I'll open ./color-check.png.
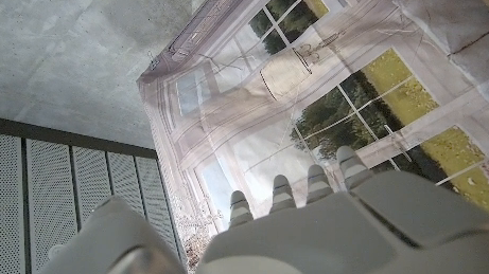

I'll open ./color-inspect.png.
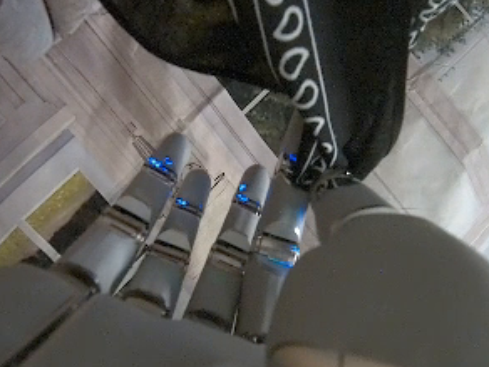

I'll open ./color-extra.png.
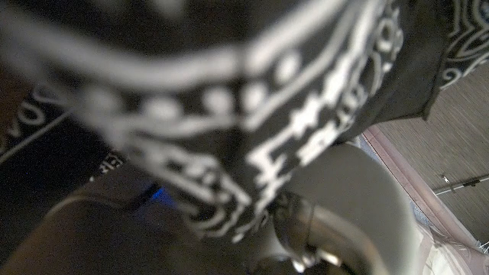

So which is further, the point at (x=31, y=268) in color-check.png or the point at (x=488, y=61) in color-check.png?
point at (x=31, y=268) in color-check.png

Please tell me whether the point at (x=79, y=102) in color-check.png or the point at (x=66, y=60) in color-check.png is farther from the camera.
point at (x=79, y=102) in color-check.png

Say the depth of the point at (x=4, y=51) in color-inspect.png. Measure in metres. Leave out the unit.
0.44

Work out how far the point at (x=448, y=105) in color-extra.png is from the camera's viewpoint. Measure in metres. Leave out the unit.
1.30

